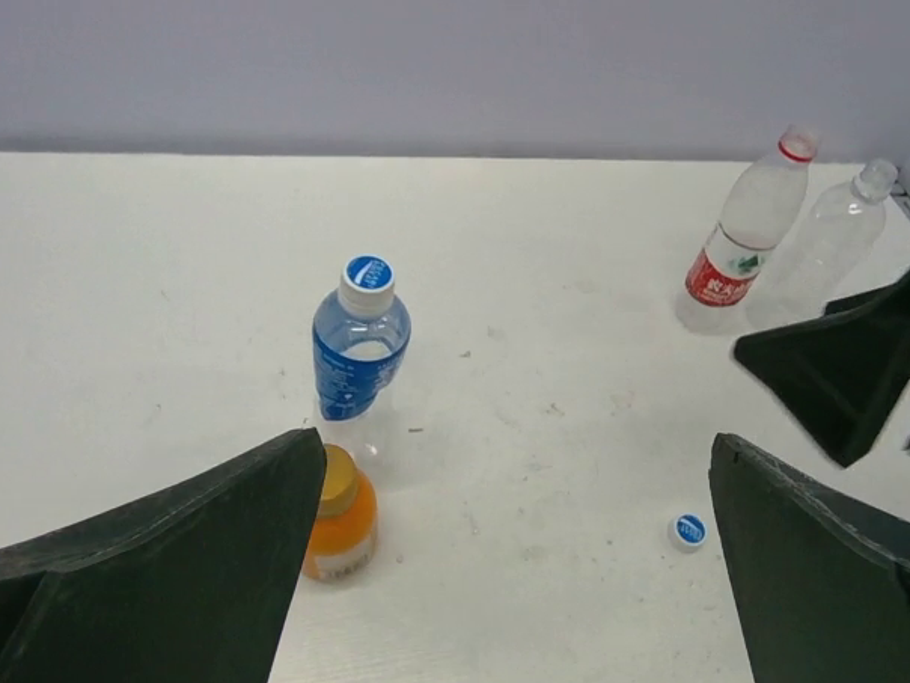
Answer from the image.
From the camera, which is not to the left of the other, the blue-and-white bottle cap at (689, 534) or the orange-gold cap at (339, 493)?
the blue-and-white bottle cap
After giving the photo a quarter turn to the left, is the gripper above or below the small orange bottle at (342, 534)?
above
To move the view from the blue-and-white bottle cap at (689, 534) over to the small orange bottle at (342, 534), should the frame pan right or left?
left
